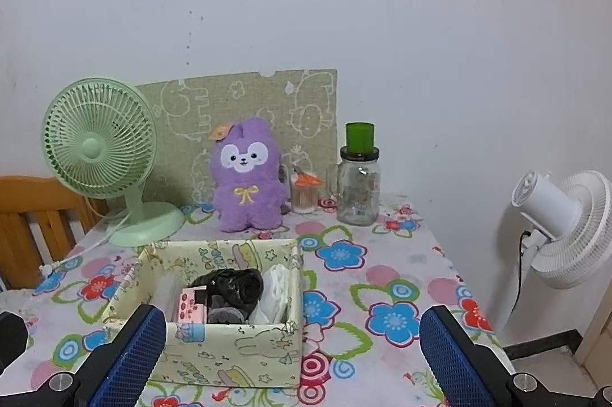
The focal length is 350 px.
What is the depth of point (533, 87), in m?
0.651
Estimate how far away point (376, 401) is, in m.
0.309
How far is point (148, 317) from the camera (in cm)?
10.1
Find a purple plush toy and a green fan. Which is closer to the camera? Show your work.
Purple plush toy: at (248, 198), depth ≈ 63.0 cm
Green fan: at (97, 124), depth ≈ 47.8 cm
Comparison: 47.8 < 63.0
Answer: green fan
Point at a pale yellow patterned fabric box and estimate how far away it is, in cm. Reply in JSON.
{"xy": [261, 356], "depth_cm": 30.5}
